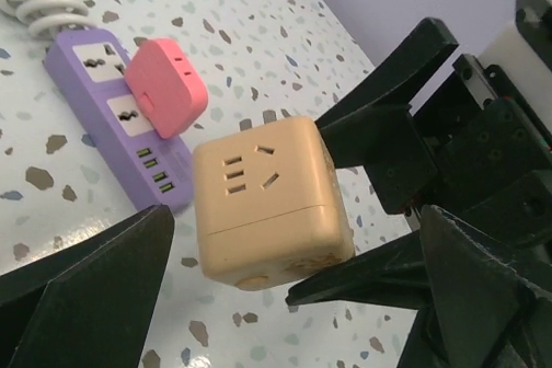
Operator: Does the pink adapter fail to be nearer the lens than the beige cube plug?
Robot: Yes
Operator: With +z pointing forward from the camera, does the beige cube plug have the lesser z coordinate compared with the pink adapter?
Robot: Yes
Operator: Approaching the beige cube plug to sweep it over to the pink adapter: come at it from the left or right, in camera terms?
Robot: Right
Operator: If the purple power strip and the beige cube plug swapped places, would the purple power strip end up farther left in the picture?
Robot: No
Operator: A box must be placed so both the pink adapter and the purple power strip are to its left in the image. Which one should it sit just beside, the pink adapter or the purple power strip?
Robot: The pink adapter
